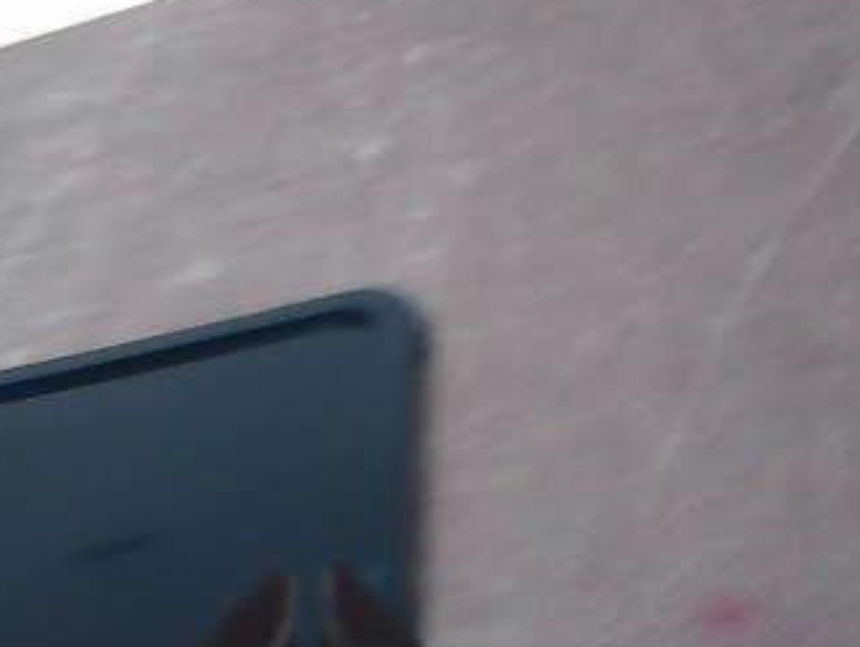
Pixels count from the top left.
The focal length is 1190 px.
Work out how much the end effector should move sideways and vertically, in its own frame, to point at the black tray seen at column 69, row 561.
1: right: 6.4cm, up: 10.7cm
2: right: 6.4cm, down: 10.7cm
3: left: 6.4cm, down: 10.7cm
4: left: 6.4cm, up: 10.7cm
3
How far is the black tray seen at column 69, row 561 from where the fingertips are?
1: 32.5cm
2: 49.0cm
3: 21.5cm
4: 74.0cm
3
